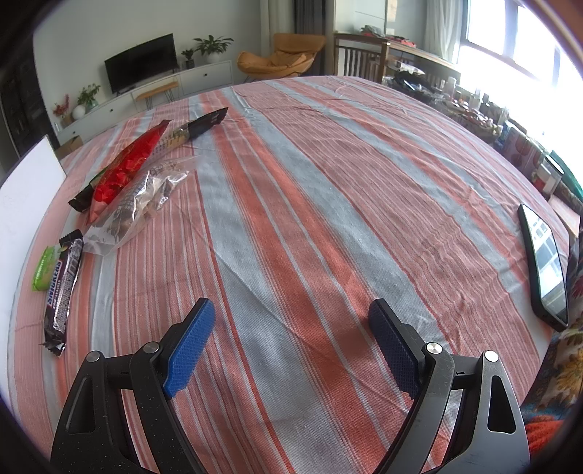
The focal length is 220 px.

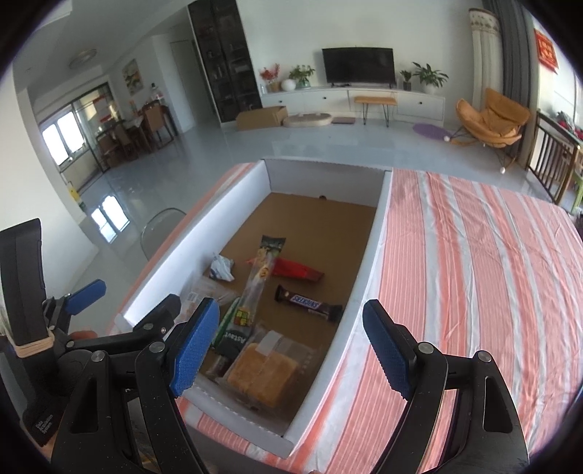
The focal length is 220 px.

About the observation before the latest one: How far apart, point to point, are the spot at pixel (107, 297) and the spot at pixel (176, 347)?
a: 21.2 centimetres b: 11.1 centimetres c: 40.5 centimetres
b: 11.1 centimetres
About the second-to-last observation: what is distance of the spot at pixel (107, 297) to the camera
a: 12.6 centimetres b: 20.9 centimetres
a: 12.6 centimetres
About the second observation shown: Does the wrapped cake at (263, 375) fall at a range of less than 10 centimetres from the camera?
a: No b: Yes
a: No
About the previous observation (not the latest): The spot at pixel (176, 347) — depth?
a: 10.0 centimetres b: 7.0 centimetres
b: 7.0 centimetres
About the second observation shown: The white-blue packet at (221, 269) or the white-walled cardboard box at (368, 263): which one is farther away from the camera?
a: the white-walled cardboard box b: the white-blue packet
b: the white-blue packet
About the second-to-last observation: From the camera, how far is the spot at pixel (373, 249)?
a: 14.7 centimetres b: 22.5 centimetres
a: 14.7 centimetres
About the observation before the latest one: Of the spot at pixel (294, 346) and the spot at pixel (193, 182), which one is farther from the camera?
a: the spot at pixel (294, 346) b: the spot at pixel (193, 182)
b: the spot at pixel (193, 182)
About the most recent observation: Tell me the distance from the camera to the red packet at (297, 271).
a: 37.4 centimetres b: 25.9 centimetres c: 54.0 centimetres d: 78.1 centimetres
a: 37.4 centimetres
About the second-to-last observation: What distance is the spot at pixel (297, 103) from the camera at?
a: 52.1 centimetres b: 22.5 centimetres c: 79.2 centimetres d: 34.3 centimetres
d: 34.3 centimetres
